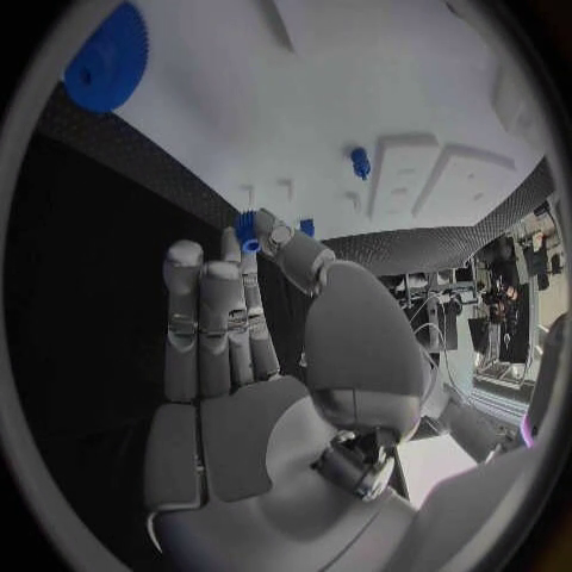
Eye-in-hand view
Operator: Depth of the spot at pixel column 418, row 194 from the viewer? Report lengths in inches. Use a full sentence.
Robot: The z-distance from the camera to the spot at pixel column 418, row 194 is 5.2 inches.
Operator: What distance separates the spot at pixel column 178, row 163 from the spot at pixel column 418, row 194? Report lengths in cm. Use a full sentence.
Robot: The real-world distance between the spot at pixel column 178, row 163 and the spot at pixel column 418, row 194 is approximately 25.1 centimeters.
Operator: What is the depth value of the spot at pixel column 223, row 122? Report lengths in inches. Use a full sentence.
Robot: The camera sees the spot at pixel column 223, row 122 at a depth of 3.3 inches.
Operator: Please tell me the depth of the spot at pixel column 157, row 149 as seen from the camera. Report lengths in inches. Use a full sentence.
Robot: From the lens, the spot at pixel column 157, row 149 is about 3.8 inches away.
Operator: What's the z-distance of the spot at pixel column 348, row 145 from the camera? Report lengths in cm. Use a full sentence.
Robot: The spot at pixel column 348, row 145 is at a depth of 10.2 centimeters.
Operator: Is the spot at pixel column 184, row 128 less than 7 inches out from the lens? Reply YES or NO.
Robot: YES.
